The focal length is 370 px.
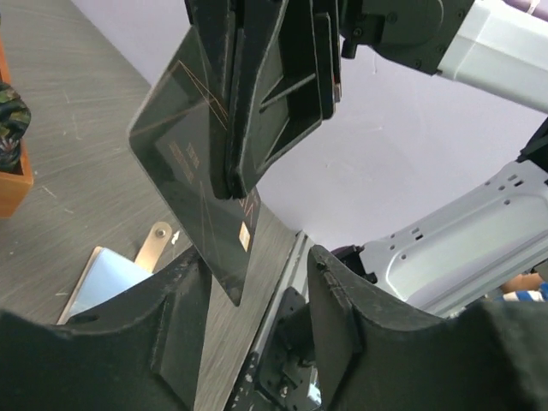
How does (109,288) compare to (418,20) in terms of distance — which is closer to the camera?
(418,20)

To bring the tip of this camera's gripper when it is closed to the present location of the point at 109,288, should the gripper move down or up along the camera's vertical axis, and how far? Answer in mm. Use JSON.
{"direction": "down", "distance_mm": 55}

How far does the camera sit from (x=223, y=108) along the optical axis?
0.131 meters

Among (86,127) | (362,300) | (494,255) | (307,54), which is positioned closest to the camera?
(362,300)

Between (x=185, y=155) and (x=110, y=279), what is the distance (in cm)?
27.0

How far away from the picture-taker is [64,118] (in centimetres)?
44.3

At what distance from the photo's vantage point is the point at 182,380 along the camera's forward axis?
3.92 inches

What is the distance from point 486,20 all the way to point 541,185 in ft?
0.587

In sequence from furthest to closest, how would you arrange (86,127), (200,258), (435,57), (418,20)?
(86,127)
(435,57)
(418,20)
(200,258)

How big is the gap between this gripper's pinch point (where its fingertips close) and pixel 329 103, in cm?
8.6

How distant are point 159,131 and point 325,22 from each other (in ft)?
0.379

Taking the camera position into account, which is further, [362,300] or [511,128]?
[511,128]

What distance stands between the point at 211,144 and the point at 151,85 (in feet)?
2.170

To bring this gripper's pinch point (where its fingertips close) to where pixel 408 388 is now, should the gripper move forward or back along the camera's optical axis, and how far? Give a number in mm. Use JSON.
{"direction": "back", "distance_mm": 93}

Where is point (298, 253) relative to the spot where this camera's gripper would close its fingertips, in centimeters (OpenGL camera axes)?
(5.0, -6.8, -53.0)

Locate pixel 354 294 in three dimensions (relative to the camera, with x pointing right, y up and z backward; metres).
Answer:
(0.020, -0.022, -0.091)

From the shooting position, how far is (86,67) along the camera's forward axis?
1.834ft

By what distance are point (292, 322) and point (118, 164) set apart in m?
0.296

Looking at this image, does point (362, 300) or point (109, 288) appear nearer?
point (362, 300)

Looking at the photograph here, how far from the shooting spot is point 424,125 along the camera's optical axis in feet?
2.096

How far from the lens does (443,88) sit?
613 millimetres

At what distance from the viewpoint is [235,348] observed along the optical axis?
406 mm

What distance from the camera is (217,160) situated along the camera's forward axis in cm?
12.1

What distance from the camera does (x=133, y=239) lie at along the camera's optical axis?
0.398 m

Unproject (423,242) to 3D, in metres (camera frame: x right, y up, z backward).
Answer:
(0.154, -0.039, -0.386)

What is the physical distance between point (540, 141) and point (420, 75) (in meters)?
0.288

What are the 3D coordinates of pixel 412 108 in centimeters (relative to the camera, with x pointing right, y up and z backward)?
(23.4, 16.5, -63.3)
